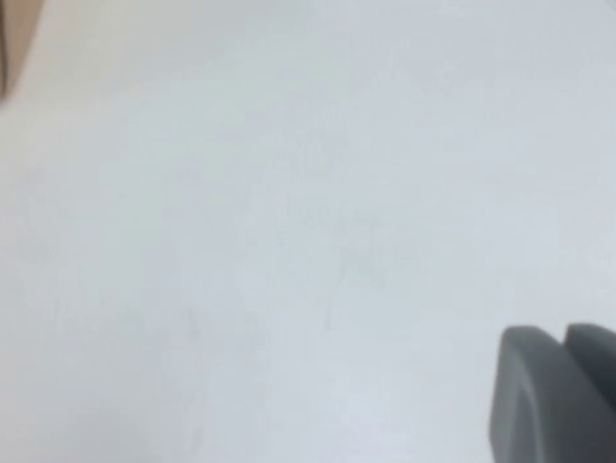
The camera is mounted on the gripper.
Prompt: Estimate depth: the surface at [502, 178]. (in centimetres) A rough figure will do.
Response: Looks like 39 cm.

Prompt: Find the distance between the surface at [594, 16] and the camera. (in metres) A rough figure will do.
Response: I'd say 0.56 m.

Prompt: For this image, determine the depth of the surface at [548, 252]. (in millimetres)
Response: That's 354 mm.

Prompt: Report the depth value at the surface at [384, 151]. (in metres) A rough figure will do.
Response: It's 0.39 m away.

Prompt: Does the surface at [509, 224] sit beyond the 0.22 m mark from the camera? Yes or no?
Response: Yes.

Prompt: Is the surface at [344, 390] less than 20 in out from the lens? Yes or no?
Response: Yes.

